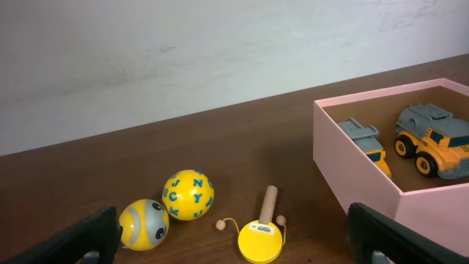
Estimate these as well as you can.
Prompt: Picture a shutter sliding up over the image from the bottom. Which gets covered first: the truck at pixel (432, 139) or the face ball at pixel (143, 219)?
Response: the face ball

Prompt: Tracing a straight line with your finger from the face ball at pixel (143, 219) toward the truck at pixel (432, 139), do you move right or left?
Response: right

Prompt: Which is horizontally closer to the image's left edge, the face ball at pixel (143, 219) or the truck at pixel (432, 139)?
Response: the face ball

